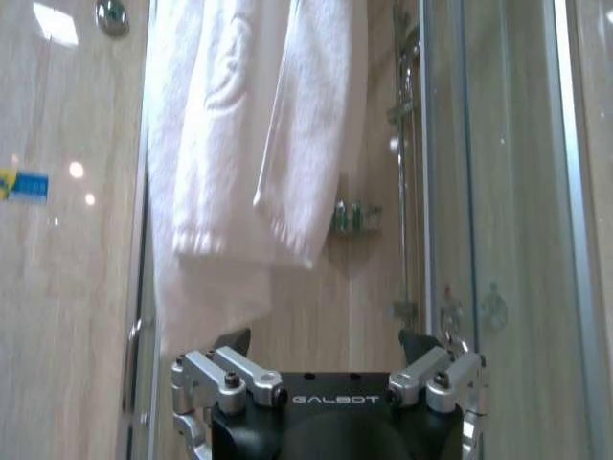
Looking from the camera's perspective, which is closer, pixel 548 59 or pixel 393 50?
pixel 548 59

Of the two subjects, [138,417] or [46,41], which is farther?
[46,41]

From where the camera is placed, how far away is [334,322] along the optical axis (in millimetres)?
1302

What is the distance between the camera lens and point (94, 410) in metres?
0.901

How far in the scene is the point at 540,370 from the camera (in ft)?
2.300

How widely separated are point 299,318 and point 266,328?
13.9cm

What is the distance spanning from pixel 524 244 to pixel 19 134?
54.41 inches

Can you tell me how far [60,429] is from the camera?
0.864 meters

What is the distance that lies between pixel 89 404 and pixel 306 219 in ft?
3.028

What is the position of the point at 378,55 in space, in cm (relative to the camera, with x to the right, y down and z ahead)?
(26.8, -54.0, 125.0)

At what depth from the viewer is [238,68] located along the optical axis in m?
0.355

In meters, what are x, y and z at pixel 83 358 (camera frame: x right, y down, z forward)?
(-0.666, 0.271, 0.902)

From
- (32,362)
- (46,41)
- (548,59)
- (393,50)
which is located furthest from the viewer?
(393,50)

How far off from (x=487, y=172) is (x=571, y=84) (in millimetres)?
240

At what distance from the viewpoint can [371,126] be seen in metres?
1.282

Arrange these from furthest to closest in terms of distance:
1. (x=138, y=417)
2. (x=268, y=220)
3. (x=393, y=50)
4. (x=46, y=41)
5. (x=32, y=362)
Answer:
1. (x=393, y=50)
2. (x=46, y=41)
3. (x=32, y=362)
4. (x=138, y=417)
5. (x=268, y=220)

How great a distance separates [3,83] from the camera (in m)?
0.893

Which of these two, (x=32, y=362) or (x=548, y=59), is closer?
(x=548, y=59)

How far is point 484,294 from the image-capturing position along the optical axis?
0.826 meters

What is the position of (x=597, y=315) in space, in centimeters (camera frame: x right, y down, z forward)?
(56.7, 12.1, 62.2)

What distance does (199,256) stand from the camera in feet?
1.251

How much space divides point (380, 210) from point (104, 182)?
95.3 centimetres

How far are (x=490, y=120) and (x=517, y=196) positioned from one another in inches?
6.86
